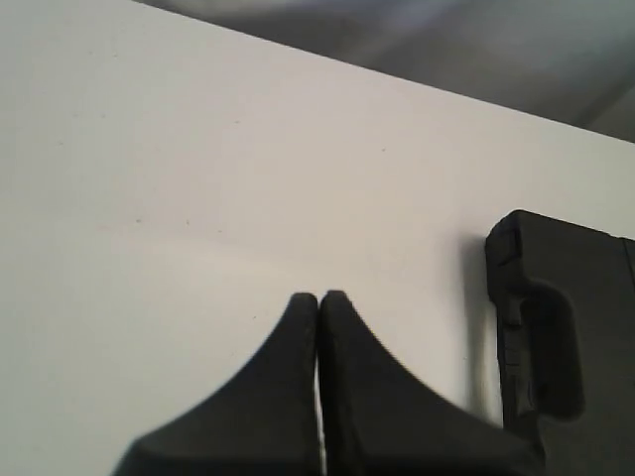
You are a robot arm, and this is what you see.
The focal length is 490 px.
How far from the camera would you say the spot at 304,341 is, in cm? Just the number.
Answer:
9.0
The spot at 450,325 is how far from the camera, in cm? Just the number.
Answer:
45.1
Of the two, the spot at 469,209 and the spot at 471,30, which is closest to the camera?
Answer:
spot at 469,209
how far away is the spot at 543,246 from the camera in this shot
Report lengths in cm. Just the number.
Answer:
45.0
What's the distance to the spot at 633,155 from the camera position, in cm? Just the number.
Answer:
64.7
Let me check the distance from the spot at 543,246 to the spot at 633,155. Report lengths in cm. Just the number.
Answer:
30.7
